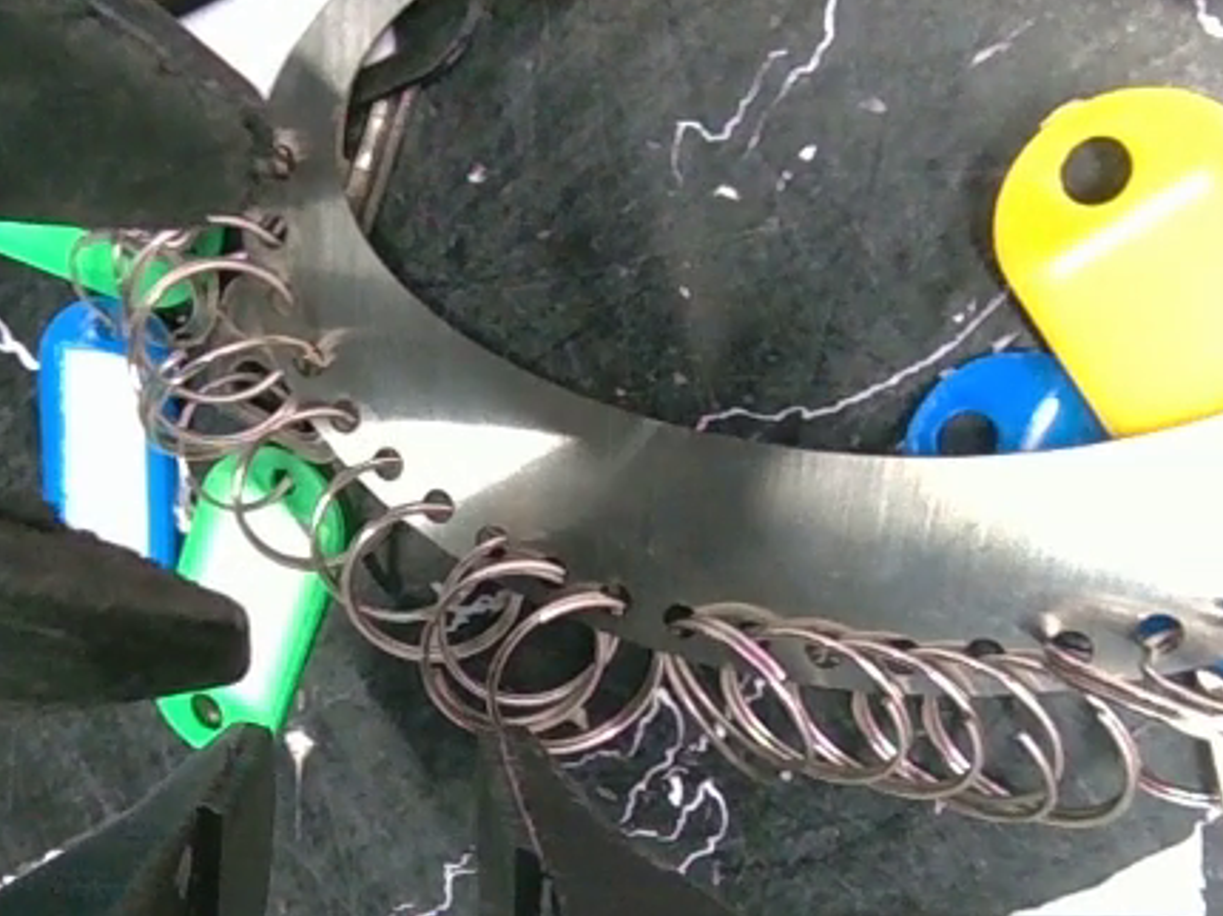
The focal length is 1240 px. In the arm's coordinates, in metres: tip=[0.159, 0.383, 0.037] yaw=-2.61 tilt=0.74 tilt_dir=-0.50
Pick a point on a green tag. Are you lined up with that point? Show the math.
Green tag: at (282, 593)
Where the gripper would land if lowered straight down: (435, 699)
Gap right in the image ≈ -0.021 m
Gap up in the image ≈ 0.014 m
Image right, in the arm's axes = (cos(yaw), sin(yaw)) = (cos(-2.61), sin(-2.61)) = (-0.862, -0.507)
Image up, in the arm's axes = (-sin(yaw), cos(yaw)) = (0.507, -0.862)
Move = gap right · image right + gap up · image up = -0.021 · (-0.862, -0.507) + 0.014 · (0.507, -0.862) = (0.025, -0.001) m
Goal = tip + move = (0.159, 0.383) + (0.025, -0.001) = (0.184, 0.382) m
Length of the move = √(0.025² + (-0.001)²) = 0.025 m
Lined up (within 0.02 m)? 0.025 ≥ 0.02, so no
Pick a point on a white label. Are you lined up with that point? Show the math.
White label: at (106, 450)
Where the gripper would land if lowered straight down: (435, 699)
Gap right in the image ≈ -0.048 m
Gap up in the image ≈ 0.031 m
Image right, in the arm's axes = (cos(yaw), sin(yaw)) = (cos(-2.61), sin(-2.61)) = (-0.862, -0.507)
Image up, in the arm's axes = (-sin(yaw), cos(yaw)) = (0.507, -0.862)
Move = gap right · image right + gap up · image up = -0.048 · (-0.862, -0.507) + 0.031 · (0.507, -0.862) = (0.057, -0.002) m
Goal = tip + move = (0.159, 0.383) + (0.057, -0.002) = (0.216, 0.381) m
Length of the move = √(0.057² + (-0.002)²) = 0.057 m
Lined up (within 0.02 m)? 0.057 ≥ 0.02, so no
